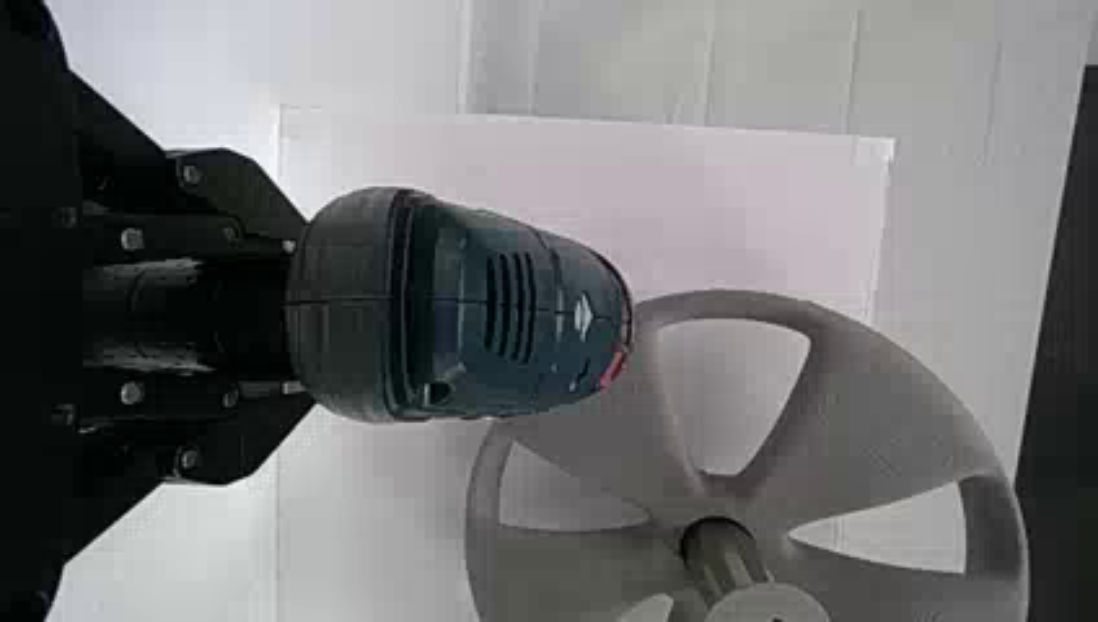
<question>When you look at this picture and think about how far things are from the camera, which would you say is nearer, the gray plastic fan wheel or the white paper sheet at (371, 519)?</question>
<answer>the gray plastic fan wheel</answer>
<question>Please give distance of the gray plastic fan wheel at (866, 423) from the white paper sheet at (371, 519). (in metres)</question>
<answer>roughly 0.326 m</answer>
